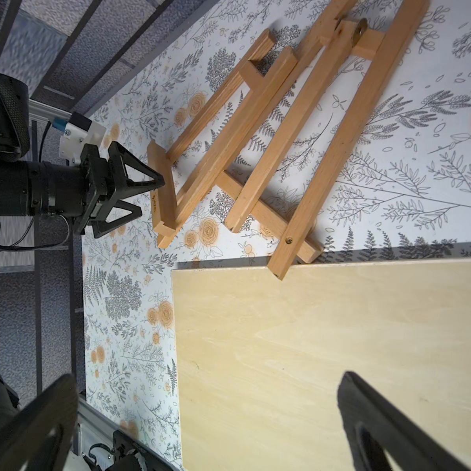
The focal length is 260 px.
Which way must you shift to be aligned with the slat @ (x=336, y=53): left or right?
right
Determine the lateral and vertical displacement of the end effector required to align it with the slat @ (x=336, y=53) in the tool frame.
right: 5.0 in, up: 4.9 in
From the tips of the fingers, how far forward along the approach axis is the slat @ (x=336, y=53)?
about 9.8 in
